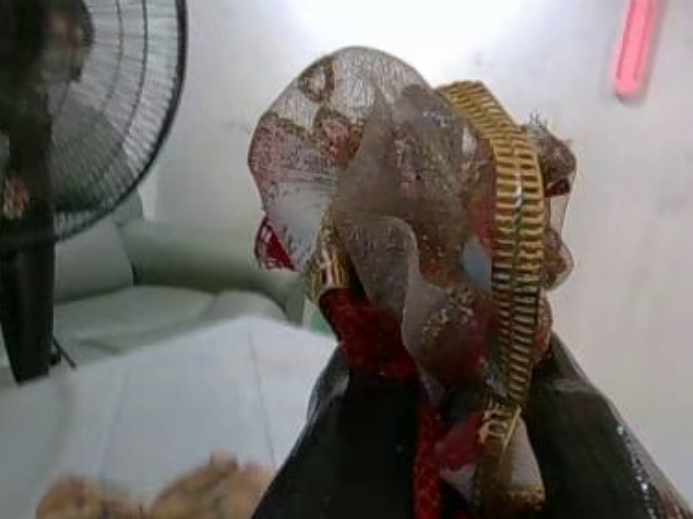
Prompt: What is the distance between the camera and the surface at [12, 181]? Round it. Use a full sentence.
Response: The distance from the camera to the surface at [12, 181] comes out to 79 cm.

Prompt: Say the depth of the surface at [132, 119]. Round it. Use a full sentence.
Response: The surface at [132, 119] has a depth from the camera of 70 cm.

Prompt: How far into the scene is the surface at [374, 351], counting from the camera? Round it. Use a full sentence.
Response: The distance between the lens and the surface at [374, 351] is 7 cm.

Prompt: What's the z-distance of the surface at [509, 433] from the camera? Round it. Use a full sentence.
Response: From the viewpoint of this photo, the surface at [509, 433] is 6 cm away.

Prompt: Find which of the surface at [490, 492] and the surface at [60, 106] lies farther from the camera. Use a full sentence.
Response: Of the surface at [490, 492] and the surface at [60, 106], the one sitting further away is the surface at [60, 106].

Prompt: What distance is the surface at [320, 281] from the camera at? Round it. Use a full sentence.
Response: Along the camera's viewing axis, the surface at [320, 281] is 8 cm out.

